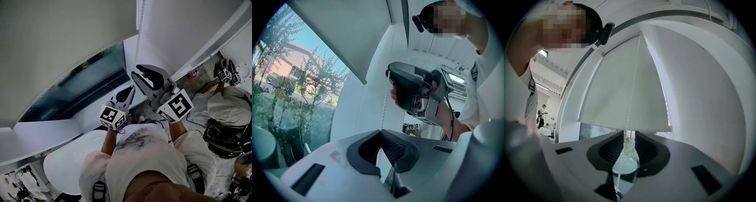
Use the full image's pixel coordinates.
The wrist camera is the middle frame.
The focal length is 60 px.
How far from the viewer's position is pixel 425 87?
118 millimetres

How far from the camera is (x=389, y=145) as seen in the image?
0.08 metres

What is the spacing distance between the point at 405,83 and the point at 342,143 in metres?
0.17

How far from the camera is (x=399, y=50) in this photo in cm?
35.0

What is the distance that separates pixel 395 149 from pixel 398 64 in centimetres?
16.3

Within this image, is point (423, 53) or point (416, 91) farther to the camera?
point (423, 53)

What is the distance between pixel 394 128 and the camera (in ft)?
0.79

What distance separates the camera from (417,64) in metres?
1.58

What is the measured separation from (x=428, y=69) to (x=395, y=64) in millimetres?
2388

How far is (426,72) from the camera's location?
107mm

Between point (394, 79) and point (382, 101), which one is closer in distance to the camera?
point (394, 79)

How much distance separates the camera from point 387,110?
10.35 inches

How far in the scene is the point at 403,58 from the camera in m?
0.33

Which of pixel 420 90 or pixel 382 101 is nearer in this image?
pixel 420 90

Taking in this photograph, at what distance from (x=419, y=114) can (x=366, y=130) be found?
233 millimetres

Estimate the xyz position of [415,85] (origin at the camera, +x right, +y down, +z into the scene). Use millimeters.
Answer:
(91, -39, 134)

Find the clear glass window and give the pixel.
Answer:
(295, 91)

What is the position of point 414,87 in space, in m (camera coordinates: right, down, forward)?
(0.092, -0.034, 0.140)
